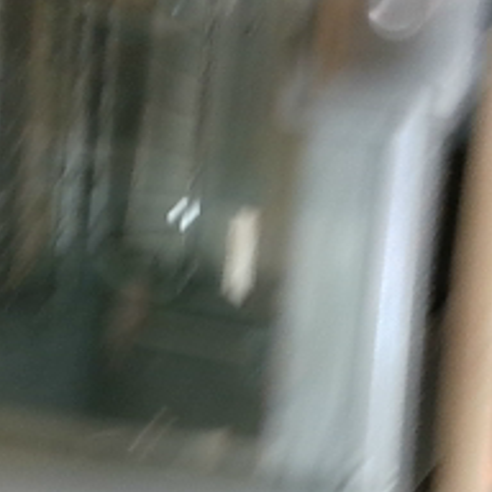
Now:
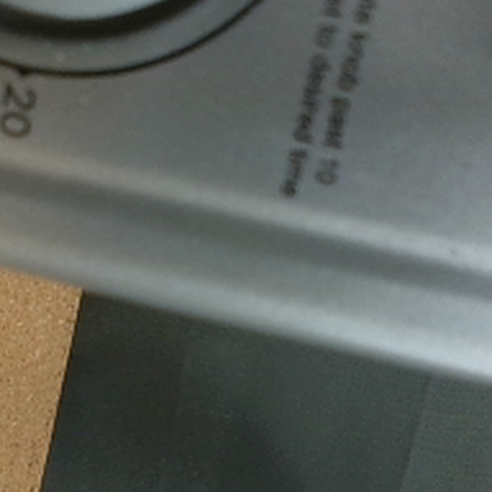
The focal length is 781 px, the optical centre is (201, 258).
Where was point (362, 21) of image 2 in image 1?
out of view
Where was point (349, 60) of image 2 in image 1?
out of view
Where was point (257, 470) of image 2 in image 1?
out of view
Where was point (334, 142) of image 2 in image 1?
out of view
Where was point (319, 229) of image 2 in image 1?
out of view
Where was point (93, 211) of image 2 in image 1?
out of view
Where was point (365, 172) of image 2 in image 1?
out of view
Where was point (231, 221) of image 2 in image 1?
out of view
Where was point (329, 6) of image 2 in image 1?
out of view
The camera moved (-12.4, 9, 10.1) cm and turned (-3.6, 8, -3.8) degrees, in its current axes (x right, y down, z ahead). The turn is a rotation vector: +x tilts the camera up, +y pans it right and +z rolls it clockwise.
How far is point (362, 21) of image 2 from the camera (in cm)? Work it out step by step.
In image 1: out of view, so can't triangulate
Estimated depth ≈ 6.1 cm
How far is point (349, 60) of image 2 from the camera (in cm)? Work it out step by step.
In image 1: out of view, so can't triangulate
Estimated depth ≈ 6.1 cm
